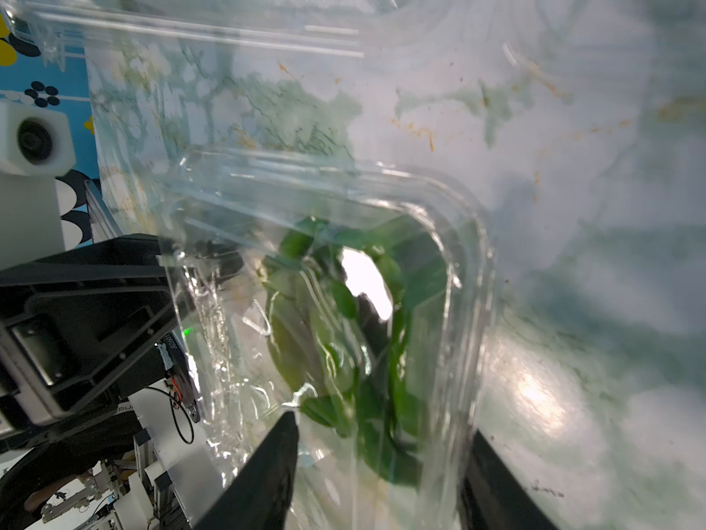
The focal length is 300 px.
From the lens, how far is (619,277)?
0.09 metres

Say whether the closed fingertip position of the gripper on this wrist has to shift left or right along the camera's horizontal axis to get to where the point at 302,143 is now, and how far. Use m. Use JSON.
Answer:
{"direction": "left", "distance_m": 0.030}

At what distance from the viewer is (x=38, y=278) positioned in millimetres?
129

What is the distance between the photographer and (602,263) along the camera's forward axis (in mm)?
88

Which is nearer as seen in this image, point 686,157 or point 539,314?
point 686,157

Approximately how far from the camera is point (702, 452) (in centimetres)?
8.4

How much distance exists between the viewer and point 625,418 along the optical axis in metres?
0.09

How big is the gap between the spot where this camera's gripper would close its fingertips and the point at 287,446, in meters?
0.02

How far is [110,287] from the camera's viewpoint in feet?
0.46

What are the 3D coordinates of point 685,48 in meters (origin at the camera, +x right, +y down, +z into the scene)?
(0.080, -0.049, 0.068)

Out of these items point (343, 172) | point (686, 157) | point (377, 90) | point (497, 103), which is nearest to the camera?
point (686, 157)

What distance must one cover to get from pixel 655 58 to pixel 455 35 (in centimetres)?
5.5

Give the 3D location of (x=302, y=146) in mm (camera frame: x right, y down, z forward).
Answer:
(-26, -57, 153)

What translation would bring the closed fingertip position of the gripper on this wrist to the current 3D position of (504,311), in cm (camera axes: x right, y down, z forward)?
(5.3, -3.3, 1.4)

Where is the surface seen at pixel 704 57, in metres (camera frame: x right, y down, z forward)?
(0.083, -0.046, 0.066)

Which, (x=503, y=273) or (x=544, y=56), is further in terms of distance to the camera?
(x=503, y=273)

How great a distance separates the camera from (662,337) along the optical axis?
84mm

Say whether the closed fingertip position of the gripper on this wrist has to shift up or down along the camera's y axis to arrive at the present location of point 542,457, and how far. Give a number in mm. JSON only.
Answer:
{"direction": "down", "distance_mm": 21}

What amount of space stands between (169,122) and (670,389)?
317 millimetres

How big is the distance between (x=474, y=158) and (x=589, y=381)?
81mm

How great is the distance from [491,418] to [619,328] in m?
0.06

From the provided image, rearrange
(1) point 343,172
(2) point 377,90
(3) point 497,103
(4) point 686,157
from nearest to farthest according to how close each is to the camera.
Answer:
1. (4) point 686,157
2. (3) point 497,103
3. (2) point 377,90
4. (1) point 343,172

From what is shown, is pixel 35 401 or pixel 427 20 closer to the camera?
pixel 427 20

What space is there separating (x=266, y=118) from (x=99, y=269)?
10.7cm

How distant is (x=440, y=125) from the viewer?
0.11 m

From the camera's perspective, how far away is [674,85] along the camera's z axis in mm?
70
